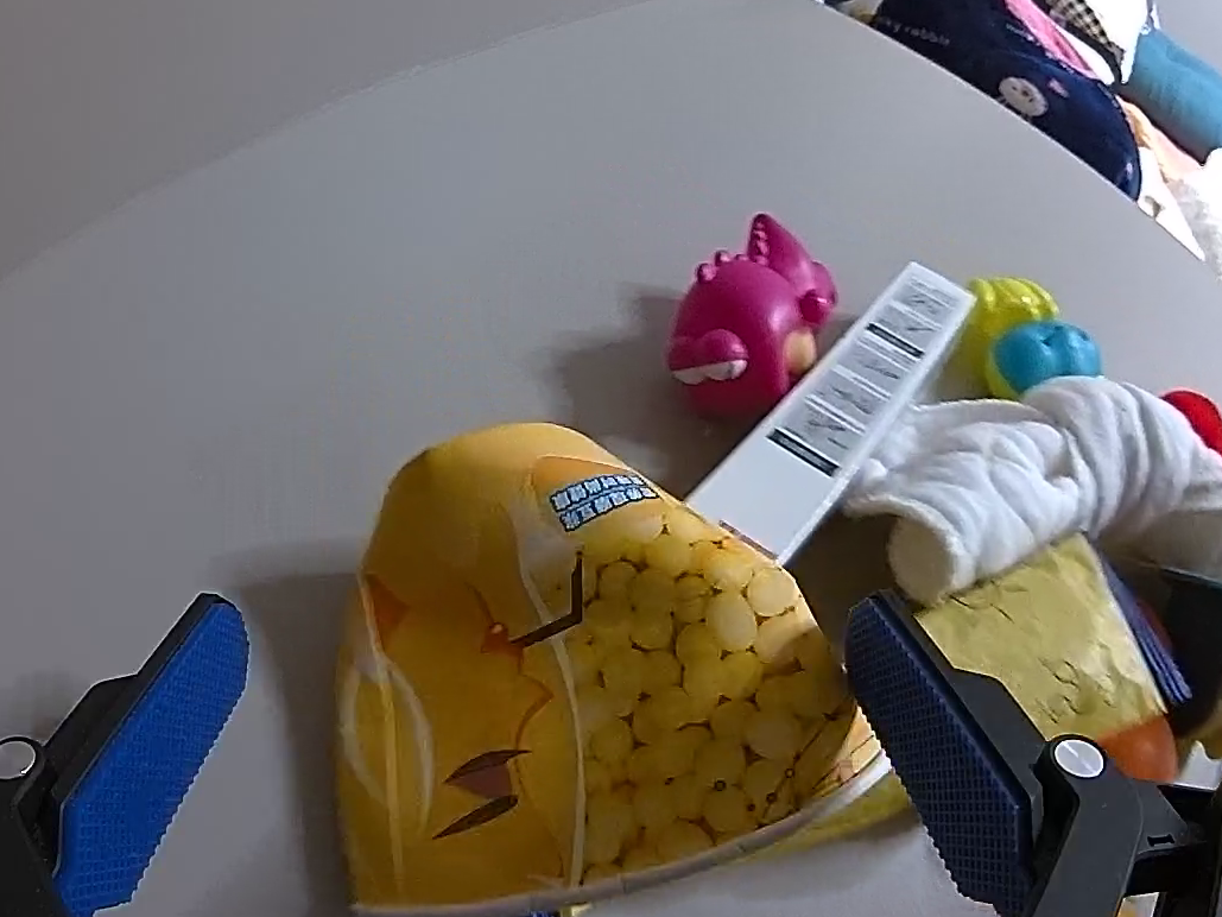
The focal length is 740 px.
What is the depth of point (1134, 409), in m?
0.16
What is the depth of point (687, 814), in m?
0.10
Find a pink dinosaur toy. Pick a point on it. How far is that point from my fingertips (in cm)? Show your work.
Where the fingertips would meet: pixel (550, 606), depth ≈ 13.1 cm
Pink dinosaur toy: pixel (754, 308), depth ≈ 18.0 cm
Ahead = object depth − fingertip depth = 18.0 − 13.1 = 4.9 cm
Right of the fingertips ≈ 5.2 cm
Down from the fingertips ≈ -6.2 cm
Total distance = √(ahead² + right² + down²) = √(4.9² + 5.2² + (-6.2)²) = 9.5 cm
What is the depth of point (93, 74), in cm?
18.8
